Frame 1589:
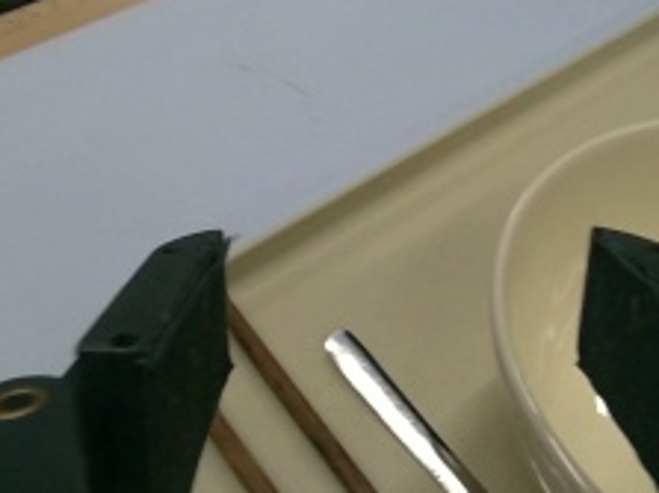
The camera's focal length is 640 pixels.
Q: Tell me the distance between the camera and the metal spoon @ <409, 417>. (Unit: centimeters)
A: 18.2
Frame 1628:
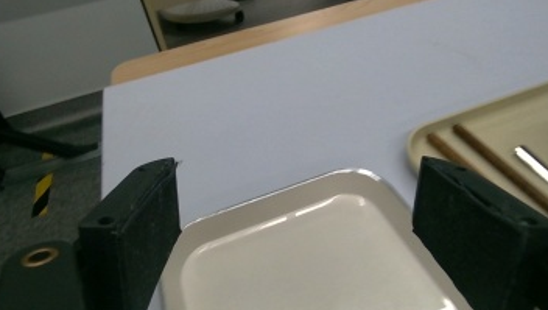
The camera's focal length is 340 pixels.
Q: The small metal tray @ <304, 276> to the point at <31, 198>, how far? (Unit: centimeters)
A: 119.8
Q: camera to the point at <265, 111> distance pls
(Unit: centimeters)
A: 31.2
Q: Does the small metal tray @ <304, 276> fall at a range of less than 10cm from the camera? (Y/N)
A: N
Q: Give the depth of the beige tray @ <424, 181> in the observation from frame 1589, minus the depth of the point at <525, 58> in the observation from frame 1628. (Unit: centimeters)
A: -9.1
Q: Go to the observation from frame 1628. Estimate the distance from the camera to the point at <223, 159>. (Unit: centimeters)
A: 27.2
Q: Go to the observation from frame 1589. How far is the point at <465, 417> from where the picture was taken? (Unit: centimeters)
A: 18.1
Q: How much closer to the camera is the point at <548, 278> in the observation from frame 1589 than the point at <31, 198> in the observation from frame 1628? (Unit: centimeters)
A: 91.2
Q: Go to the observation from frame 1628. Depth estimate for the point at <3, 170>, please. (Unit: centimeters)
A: 116.2
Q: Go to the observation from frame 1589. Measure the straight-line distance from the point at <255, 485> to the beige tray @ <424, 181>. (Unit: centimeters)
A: 12.6
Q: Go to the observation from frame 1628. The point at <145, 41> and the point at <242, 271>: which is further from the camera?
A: point at <145, 41>
